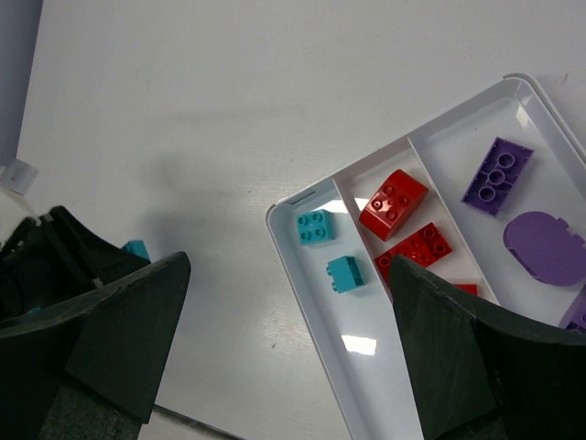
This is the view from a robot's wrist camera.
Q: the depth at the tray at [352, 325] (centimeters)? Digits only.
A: 36.0
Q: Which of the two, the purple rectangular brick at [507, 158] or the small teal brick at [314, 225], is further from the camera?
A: small teal brick
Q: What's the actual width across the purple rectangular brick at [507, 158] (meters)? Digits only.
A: 0.030
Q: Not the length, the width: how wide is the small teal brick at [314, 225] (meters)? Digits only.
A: 0.036
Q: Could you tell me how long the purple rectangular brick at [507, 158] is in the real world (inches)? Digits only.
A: 2.4
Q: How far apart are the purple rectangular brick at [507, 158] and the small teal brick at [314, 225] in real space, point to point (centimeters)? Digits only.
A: 18.4
